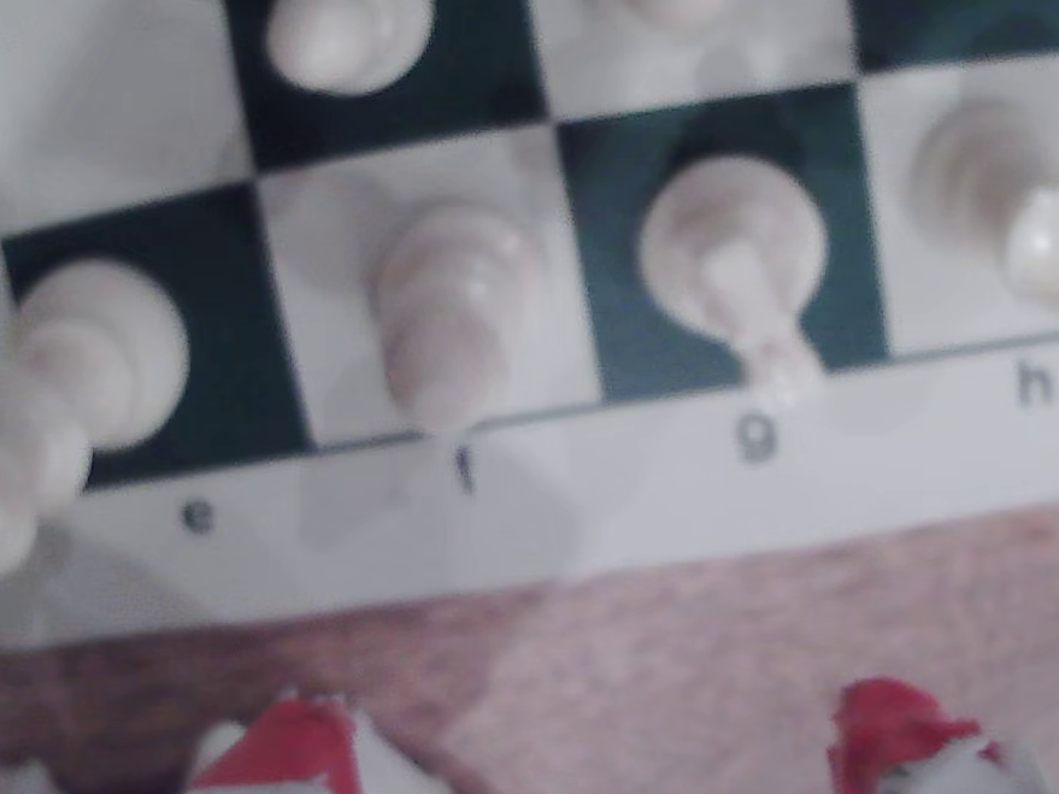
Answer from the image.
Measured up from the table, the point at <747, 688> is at 0.0cm.
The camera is 17.8cm above the table.
